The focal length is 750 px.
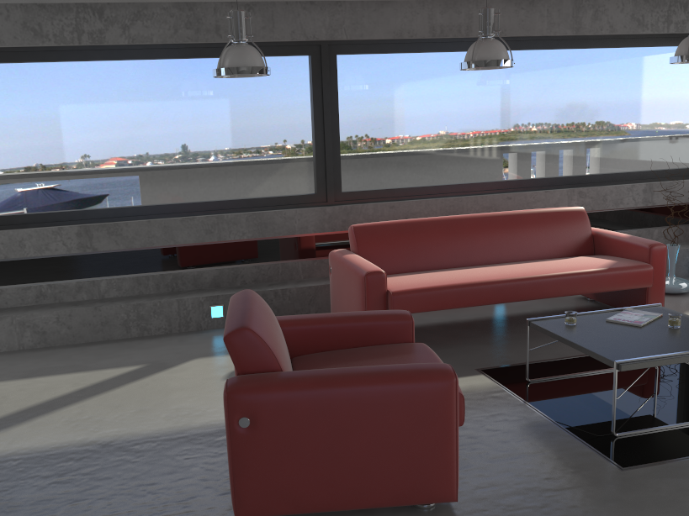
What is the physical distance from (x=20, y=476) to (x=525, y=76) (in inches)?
230

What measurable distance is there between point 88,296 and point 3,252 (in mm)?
788

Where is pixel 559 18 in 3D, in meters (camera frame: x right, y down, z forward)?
(2.07, -2.30, 7.32)

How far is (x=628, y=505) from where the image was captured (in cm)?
340

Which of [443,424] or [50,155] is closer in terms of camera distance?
[443,424]

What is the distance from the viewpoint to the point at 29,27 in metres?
6.03

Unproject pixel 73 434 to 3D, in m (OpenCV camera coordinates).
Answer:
(-1.61, 1.05, 4.36)

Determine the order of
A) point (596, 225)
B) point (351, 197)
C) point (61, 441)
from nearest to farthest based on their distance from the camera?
point (61, 441)
point (351, 197)
point (596, 225)

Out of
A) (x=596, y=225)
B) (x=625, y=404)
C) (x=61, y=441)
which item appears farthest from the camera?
(x=596, y=225)

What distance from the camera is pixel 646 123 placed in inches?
313

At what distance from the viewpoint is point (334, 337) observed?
421cm

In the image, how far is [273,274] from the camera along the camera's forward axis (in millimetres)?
6947

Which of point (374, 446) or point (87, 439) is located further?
point (87, 439)

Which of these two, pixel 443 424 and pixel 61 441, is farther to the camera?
pixel 61 441

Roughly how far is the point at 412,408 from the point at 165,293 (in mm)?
3892

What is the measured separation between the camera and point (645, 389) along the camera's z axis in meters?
4.80

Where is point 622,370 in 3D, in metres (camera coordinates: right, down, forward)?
(1.49, 0.60, 4.02)

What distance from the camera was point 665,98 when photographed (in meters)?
7.97

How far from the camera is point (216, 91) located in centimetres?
667

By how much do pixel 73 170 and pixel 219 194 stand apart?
1.28 m

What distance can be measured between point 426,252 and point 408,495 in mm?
3270

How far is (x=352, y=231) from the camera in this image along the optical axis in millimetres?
6324

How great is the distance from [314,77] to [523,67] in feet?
7.02
